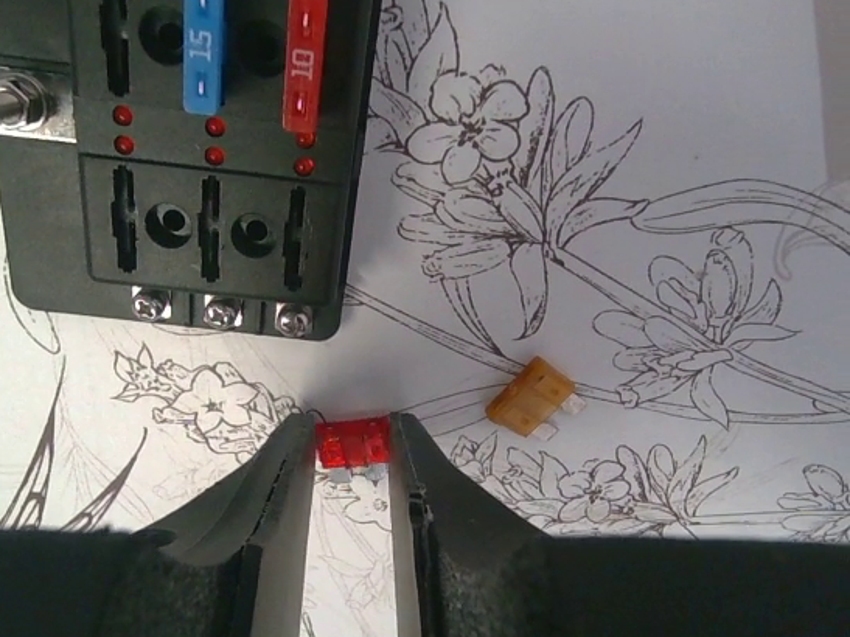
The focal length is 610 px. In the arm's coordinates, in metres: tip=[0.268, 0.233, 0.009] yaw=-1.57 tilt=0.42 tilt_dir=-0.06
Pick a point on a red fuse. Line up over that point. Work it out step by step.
Red fuse: at (350, 443)
Spot straight below the gripper: (334, 425)
Gap right in the picture ≈ 0.004 m
Gap up in the picture ≈ -0.005 m
Picture right, in the arm's axes = (cos(yaw), sin(yaw)) = (cos(-1.57), sin(-1.57)) = (0.001, -1.000)
Picture up, in the arm's axes = (-sin(yaw), cos(yaw)) = (1.000, 0.001)
Move = gap right × picture right + gap up × picture up = 0.004 × (0.001, -1.000) + (-0.005) × (1.000, 0.001) = (-0.005, -0.004) m
New position = tip + move = (0.268, 0.233) + (-0.005, -0.004) = (0.263, 0.229) m
Distance to move = √((-0.005)² + (-0.004)²) = 0.006 m
Lined up before the move (within 0.02 m)? 0.006 < 0.02, so yes
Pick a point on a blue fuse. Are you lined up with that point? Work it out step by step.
Blue fuse: at (209, 86)
Spot straight below the gripper: (334, 425)
Gap right in the picture ≈ -0.016 m
Gap up in the picture ≈ 0.078 m
Picture right, in the arm's axes = (cos(yaw), sin(yaw)) = (cos(-1.57), sin(-1.57)) = (0.001, -1.000)
Picture up, in the arm's axes = (-sin(yaw), cos(yaw)) = (1.000, 0.001)
Move = gap right × picture right + gap up × picture up = -0.016 × (0.001, -1.000) + 0.078 × (1.000, 0.001) = (0.078, 0.016) m
New position = tip + move = (0.268, 0.233) + (0.078, 0.016) = (0.346, 0.249) m
Distance to move = √(0.078² + 0.016²) = 0.080 m
Lined up (within 0.02 m)? 0.080 ≥ 0.02, so no
